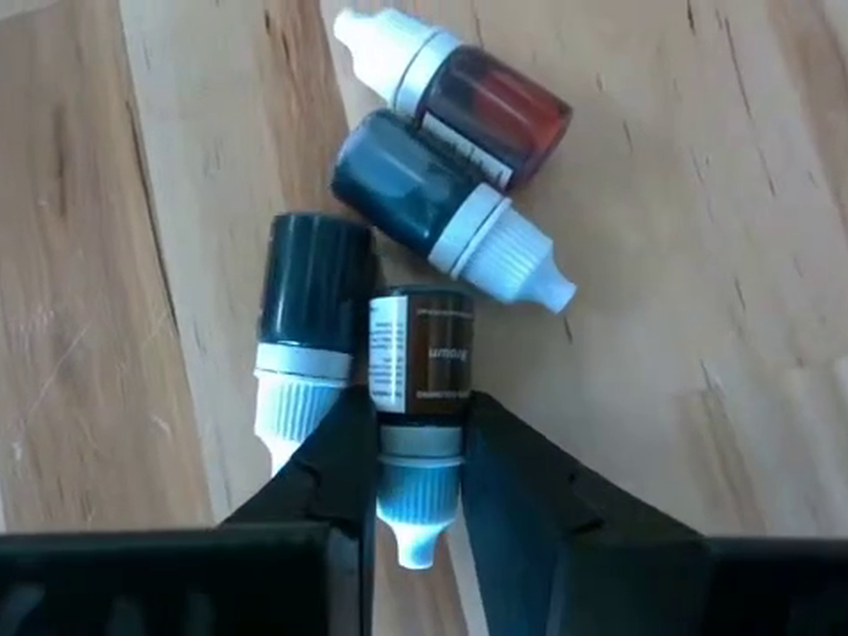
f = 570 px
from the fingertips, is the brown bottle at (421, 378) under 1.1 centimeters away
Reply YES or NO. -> NO
